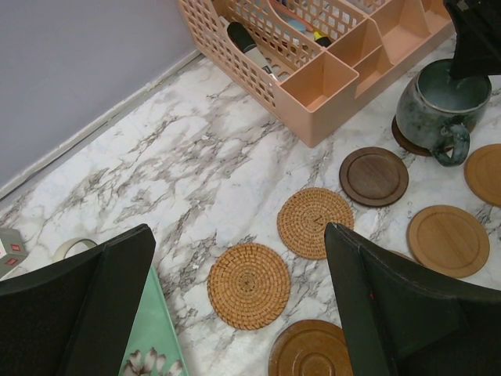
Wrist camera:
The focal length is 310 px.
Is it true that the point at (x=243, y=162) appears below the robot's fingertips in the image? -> no
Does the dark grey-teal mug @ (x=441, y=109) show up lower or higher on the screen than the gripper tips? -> higher
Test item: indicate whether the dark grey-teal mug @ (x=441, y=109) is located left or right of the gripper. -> right
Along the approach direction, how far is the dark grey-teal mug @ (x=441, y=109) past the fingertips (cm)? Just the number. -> 21
